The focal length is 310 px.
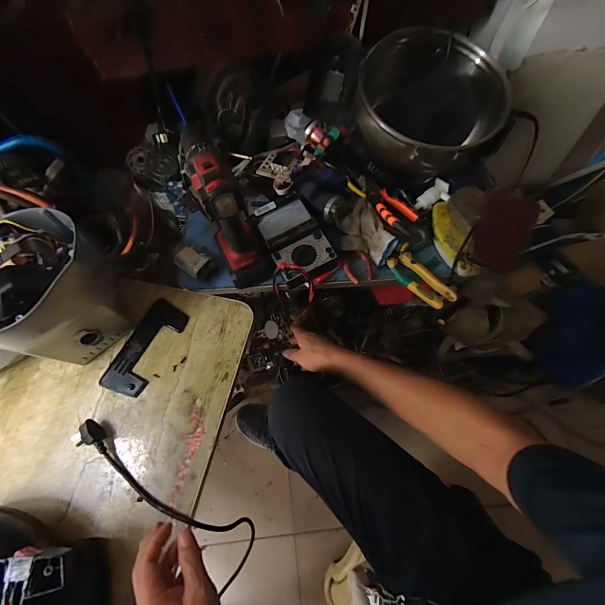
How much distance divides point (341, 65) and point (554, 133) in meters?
0.558

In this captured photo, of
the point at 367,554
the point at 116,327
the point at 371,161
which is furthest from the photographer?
the point at 371,161

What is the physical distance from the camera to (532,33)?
0.599 metres

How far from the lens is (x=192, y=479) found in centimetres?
46.1

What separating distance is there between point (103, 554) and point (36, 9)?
1.064 m

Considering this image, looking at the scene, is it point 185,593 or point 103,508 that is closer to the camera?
point 185,593

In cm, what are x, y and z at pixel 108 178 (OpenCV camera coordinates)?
(-58.0, -37.0, 91.4)

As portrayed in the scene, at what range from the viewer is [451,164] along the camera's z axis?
51.3 cm

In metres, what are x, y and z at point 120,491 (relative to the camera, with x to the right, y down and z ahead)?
(-0.275, 0.287, 0.462)

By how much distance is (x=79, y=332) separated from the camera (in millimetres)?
482

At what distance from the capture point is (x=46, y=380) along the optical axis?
21.38 inches

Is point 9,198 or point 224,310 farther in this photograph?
point 9,198

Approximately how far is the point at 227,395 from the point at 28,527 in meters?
0.308

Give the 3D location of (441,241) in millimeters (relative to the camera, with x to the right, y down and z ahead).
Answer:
(269, -119, 591)

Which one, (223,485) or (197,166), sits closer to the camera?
(197,166)

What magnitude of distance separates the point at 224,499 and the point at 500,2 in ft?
4.520

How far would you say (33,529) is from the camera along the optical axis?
0.419m

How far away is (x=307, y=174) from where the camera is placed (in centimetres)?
61.0

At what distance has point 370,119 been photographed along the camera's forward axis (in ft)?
1.676

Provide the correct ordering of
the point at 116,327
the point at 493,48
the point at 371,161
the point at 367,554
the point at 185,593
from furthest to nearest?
1. the point at 493,48
2. the point at 371,161
3. the point at 116,327
4. the point at 367,554
5. the point at 185,593

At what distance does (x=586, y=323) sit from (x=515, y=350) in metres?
0.318

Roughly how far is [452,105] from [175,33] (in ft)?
1.803

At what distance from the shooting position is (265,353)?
90.6cm
